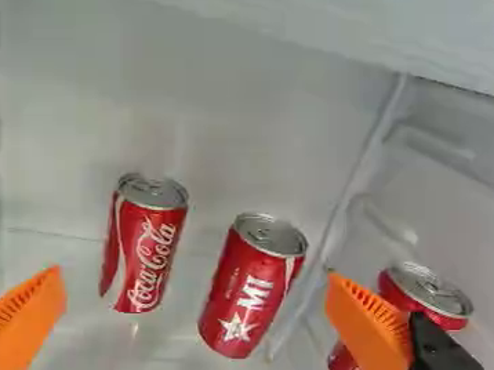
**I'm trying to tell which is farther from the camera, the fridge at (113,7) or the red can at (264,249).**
fridge

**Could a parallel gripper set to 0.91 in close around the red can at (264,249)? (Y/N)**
N

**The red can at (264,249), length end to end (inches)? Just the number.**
4.3

